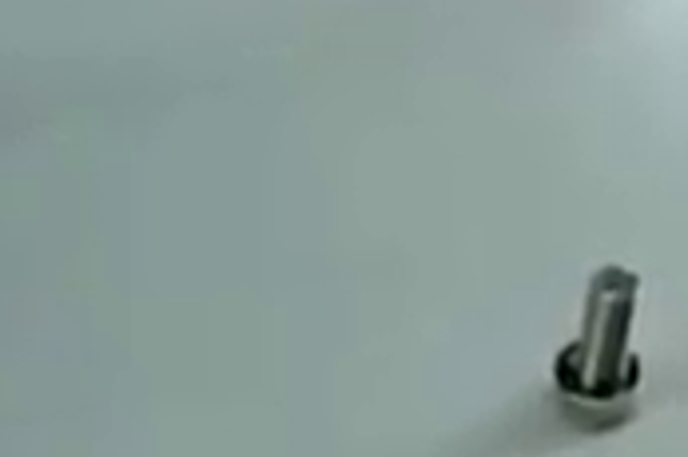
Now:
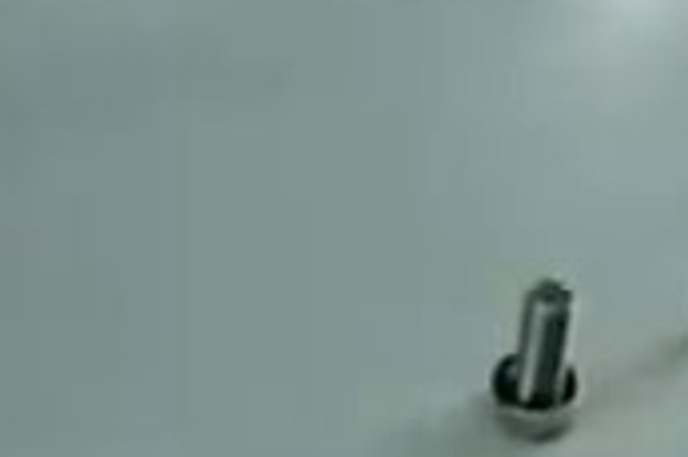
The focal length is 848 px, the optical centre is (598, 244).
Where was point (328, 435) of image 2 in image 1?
[386, 424]
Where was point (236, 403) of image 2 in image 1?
[294, 392]
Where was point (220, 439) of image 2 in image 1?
[278, 427]
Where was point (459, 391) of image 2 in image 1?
[518, 379]
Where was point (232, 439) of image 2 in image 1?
[290, 427]
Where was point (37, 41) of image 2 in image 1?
[90, 33]
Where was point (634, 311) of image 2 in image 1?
out of view
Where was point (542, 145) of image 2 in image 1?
[600, 134]
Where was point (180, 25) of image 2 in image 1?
[234, 16]
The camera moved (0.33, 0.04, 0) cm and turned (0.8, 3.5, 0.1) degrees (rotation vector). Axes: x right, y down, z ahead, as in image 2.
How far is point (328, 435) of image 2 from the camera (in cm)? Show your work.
In image 1: (386, 424)
Lens distortion: too large to triangulate
Depth ≈ 33.1 cm
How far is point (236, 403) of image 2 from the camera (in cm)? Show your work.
In image 1: (294, 392)
Lens distortion: too large to triangulate
Depth ≈ 33.4 cm
